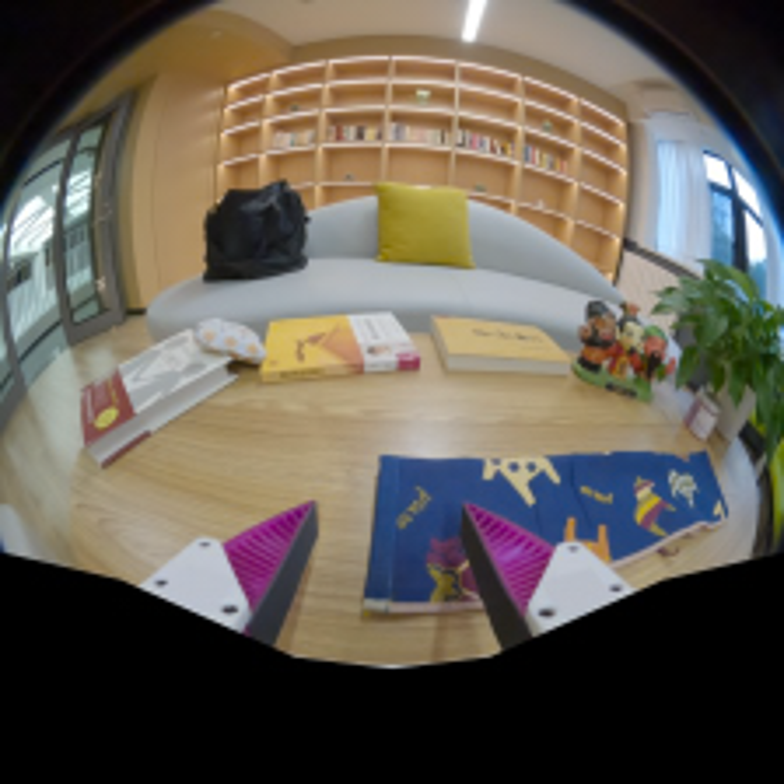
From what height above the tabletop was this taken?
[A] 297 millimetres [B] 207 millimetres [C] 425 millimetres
[B] 207 millimetres
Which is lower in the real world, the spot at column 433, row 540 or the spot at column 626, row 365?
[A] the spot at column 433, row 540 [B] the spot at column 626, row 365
[A] the spot at column 433, row 540
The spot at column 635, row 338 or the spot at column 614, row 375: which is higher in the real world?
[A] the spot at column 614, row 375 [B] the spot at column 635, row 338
[B] the spot at column 635, row 338
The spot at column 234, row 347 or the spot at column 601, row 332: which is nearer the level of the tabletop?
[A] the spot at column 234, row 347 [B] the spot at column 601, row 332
[A] the spot at column 234, row 347
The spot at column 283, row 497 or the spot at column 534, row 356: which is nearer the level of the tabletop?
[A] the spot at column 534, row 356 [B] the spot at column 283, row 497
[B] the spot at column 283, row 497
